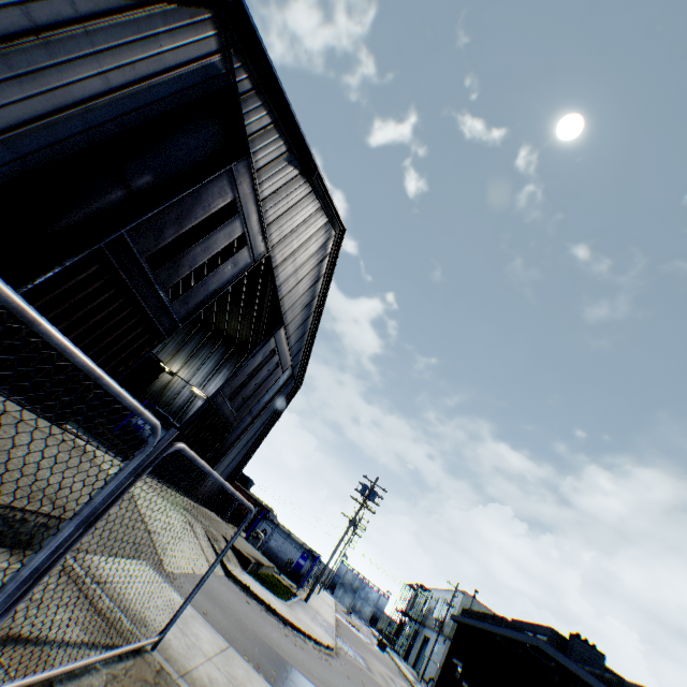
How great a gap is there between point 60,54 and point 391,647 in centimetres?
6681

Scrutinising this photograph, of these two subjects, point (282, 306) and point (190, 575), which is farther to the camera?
point (282, 306)

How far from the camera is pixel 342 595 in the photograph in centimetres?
6912

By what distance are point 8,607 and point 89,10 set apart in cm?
1075

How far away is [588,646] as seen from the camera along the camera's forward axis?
79.0ft

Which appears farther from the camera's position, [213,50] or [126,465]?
[213,50]

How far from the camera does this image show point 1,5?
20.8 feet

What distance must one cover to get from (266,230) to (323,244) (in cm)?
598

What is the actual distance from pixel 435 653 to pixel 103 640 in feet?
165

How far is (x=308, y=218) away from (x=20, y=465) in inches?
612

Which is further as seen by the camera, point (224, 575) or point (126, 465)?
point (224, 575)

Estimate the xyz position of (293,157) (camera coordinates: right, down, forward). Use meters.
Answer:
(-2.17, -8.09, 14.93)

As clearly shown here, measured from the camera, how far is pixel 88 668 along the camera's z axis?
3680 mm

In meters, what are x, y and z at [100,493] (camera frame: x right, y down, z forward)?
(-1.75, 1.08, 2.48)

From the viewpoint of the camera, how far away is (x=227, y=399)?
1955cm

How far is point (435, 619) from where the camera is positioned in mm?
43344

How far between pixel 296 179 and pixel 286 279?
208 inches

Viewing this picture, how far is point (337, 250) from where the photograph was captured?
878 inches

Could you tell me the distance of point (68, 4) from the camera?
23.2 ft

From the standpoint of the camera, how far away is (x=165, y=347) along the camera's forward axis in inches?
1219

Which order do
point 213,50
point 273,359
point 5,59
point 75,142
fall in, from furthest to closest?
point 273,359
point 213,50
point 75,142
point 5,59

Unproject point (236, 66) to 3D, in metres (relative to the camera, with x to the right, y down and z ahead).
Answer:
(-3.35, -8.69, 10.76)

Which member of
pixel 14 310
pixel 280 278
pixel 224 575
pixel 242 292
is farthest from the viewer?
pixel 242 292
